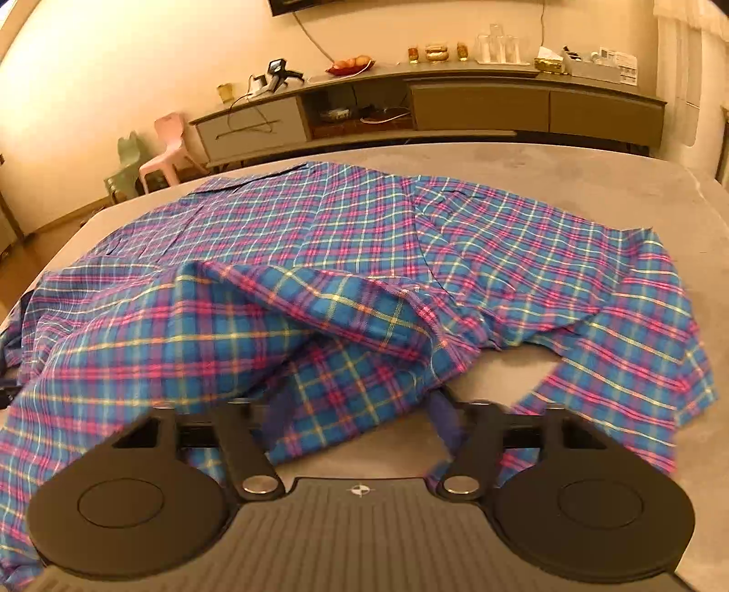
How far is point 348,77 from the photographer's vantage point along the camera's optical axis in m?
1.282

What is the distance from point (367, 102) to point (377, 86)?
0.104 metres

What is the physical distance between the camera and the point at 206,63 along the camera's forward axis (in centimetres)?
149.5

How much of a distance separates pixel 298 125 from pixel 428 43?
0.766m

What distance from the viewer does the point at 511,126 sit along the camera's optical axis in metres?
1.201

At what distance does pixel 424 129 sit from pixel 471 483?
1.517m

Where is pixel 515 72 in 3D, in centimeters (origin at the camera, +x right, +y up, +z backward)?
(61.5, 96.9, -104.6)

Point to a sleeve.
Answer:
(638,337)

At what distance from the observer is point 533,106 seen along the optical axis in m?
1.102

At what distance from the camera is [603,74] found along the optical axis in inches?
39.39

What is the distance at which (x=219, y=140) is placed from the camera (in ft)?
5.021

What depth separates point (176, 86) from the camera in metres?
1.620

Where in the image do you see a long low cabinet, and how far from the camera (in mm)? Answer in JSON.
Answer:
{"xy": [456, 105], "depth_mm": 1201}

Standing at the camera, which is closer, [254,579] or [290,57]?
[254,579]

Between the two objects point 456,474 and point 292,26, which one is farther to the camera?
point 292,26

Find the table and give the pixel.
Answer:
[592, 173]

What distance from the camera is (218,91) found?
1590 mm

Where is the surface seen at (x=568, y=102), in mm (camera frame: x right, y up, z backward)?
(836, 853, -1028)

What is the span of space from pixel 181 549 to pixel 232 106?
1813mm
